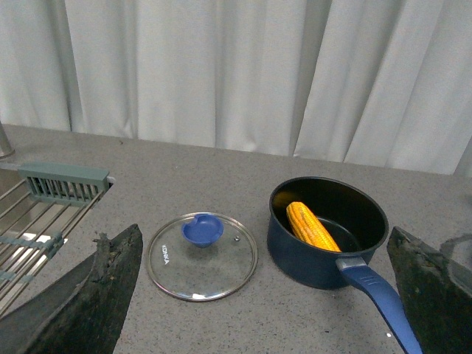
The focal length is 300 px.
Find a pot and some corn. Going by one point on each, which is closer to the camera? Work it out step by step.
Pot: at (349, 214), depth ≈ 49.1 cm
Corn: at (307, 228), depth ≈ 43.2 cm
Comparison: 43.2 < 49.1
Closer: corn
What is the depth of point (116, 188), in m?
0.589
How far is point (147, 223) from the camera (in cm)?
50.8
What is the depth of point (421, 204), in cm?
59.9
